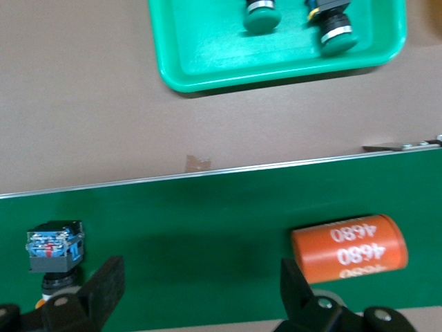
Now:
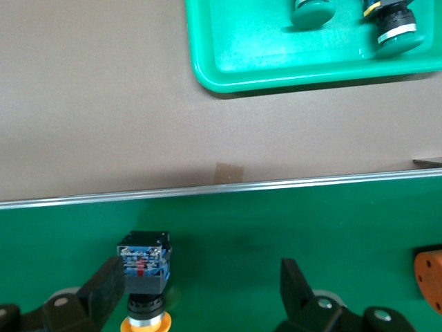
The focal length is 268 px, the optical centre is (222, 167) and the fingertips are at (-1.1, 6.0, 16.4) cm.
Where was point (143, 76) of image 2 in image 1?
[119, 80]
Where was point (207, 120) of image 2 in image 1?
[176, 117]
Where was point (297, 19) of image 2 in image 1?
[248, 25]
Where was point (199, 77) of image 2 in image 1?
[165, 79]
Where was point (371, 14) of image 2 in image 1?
[314, 19]
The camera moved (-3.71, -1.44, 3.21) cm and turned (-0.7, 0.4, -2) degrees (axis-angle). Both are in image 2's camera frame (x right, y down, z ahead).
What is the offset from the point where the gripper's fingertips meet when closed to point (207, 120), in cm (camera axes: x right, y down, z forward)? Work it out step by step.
In image 1: (176, 117)
Lens distortion: small
Without the rotation = (176, 117) rotated by (0.7, -0.4, 2) degrees = (176, 112)
Disparity in x = 176 - 207 = -31 px
Pixels from centre = 176 - 222 = -46 px
Depth = (focal length * move right - pixels from centre * move ahead) / disparity = (268 * (-3.71) - (-46) * 3.21) / (-31) = (-994.28 - (-147.66)) / (-31) = -846.62 / (-31) = 27.3 cm
Right of the camera = (x - centre x) * depth / focal length = (207 - 222) * 27.3 / 268 = -1.5 cm
Down from the camera = (y - centre y) * depth / focal length = (120 - 167) * 27.3 / 268 = -4.8 cm
Offset = (right, down, depth) - fingertips = (-1.5, -4.8, 27.3) - (-1.1, 6.0, 16.4) = (-0.4, -10.8, 10.9) cm
Between the fingers? no
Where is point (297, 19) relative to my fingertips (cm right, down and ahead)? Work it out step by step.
In image 1: (248, 25)
Lens distortion: small
Without the rotation = (248, 25) rotated by (0.7, -0.4, 2) degrees = (251, 22)
Disparity in x = 251 - 297 = -46 px
Pixels from centre = 251 - 222 = 29 px
Depth = (focal length * move right - pixels from centre * move ahead) / disparity = (268 * (-3.71) - 29 * 3.21) / (-46) = (-994.28 - 93.09) / (-46) = -1087.37 / (-46) = 23.6 cm
Right of the camera = (x - centre x) * depth / focal length = (297 - 222) * 23.6 / 268 = 6.6 cm
Down from the camera = (y - centre y) * depth / focal length = (19 - 167) * 23.6 / 268 = -13.0 cm
Offset = (right, down, depth) - fingertips = (6.6, -13.0, 23.6) - (-1.1, 6.0, 16.4) = (7.7, -19.0, 7.2) cm
Between the fingers? no
